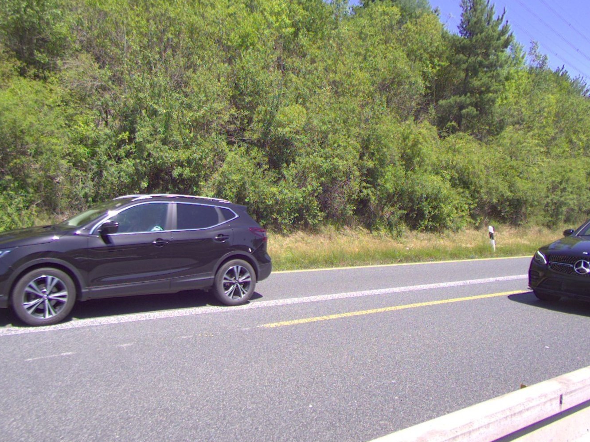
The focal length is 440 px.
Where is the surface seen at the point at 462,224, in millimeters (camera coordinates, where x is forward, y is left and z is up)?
(21121, -7635, -144)

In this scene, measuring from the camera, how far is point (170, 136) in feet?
43.2

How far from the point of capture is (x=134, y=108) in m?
13.0

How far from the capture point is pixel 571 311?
23.3ft

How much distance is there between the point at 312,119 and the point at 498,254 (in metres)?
7.73

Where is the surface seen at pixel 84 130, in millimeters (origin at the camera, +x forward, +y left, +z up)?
(11416, 5771, 2384)

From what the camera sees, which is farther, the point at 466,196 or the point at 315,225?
the point at 466,196

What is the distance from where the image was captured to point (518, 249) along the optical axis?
17876mm

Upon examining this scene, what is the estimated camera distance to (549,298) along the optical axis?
318 inches

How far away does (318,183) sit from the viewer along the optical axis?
16.9m

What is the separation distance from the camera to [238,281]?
6567mm

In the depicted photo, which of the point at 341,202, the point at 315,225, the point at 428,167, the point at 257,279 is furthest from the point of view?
the point at 428,167

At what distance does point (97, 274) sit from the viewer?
5.45 meters

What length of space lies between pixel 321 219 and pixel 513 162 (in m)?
11.8

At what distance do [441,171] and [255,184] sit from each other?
10.6m

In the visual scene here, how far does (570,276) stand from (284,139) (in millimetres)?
10182

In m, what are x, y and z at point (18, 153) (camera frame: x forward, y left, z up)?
(10.98, 7.42, 1.74)

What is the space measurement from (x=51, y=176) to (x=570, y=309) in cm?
1239

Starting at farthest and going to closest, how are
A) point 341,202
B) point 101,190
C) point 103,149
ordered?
point 341,202 → point 103,149 → point 101,190

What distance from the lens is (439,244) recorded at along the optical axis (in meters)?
15.3

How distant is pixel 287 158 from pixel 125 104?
7.04 meters

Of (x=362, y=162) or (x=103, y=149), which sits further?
(x=362, y=162)

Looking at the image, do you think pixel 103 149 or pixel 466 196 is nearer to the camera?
pixel 103 149
